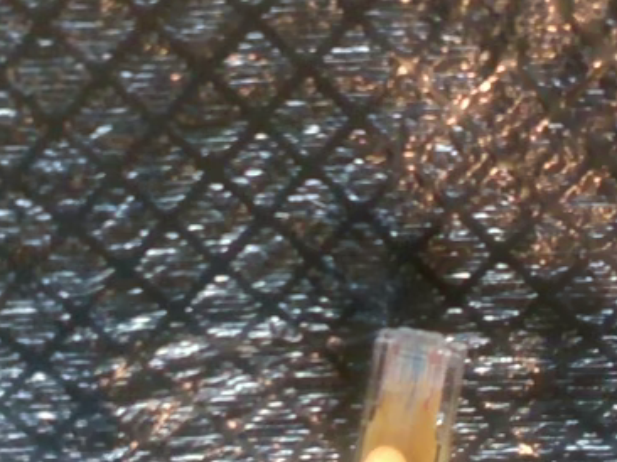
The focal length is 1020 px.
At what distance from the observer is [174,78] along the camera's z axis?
0.13 metres

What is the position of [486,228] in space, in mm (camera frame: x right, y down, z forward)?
(24, 0, 138)

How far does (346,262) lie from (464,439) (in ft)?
0.10

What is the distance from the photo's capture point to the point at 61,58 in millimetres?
132

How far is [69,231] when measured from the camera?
0.453 ft

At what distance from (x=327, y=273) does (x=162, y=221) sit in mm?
23

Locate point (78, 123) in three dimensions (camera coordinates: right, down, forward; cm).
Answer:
(-2.9, -1.4, 13.4)

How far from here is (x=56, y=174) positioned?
136mm

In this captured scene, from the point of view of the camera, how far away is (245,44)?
131 millimetres

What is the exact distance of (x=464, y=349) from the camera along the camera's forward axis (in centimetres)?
13.9

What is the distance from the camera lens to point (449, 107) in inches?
5.24

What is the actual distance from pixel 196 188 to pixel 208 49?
0.02m

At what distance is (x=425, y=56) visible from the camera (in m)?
0.13

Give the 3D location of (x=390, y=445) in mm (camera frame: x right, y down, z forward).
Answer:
(11, 28, 132)

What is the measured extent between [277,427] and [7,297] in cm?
4.1

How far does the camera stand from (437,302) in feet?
0.46

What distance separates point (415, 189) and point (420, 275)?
0.040 ft

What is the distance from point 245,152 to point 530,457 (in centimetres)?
6.0
